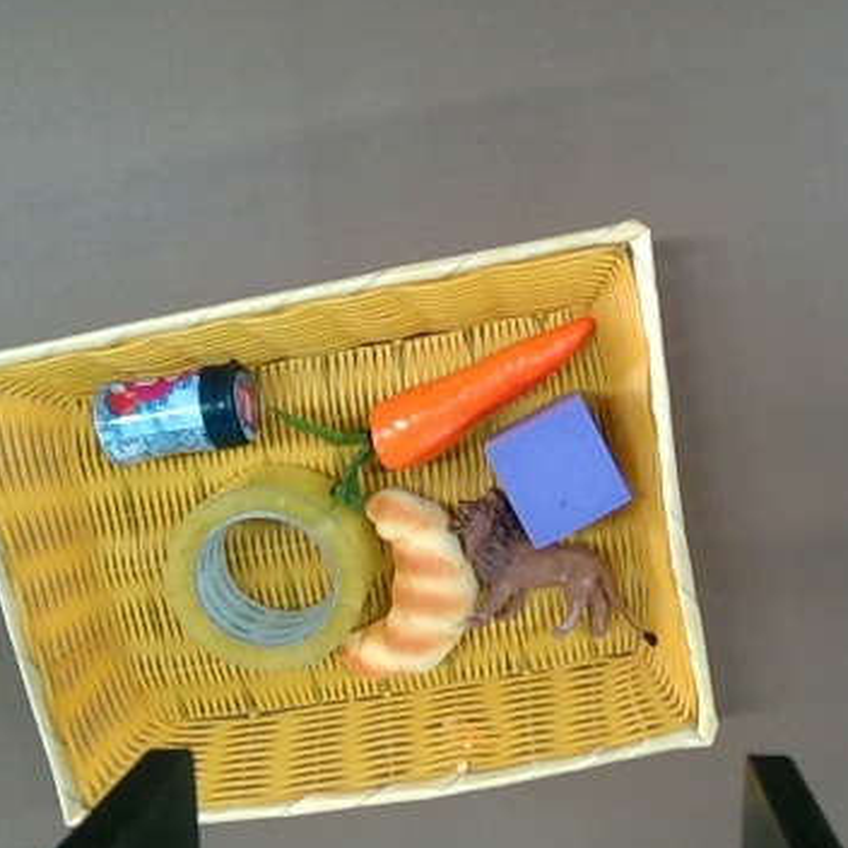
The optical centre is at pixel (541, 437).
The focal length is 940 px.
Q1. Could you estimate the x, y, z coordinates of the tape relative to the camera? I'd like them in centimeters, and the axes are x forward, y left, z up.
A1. (54.1, 16.6, -11.6)

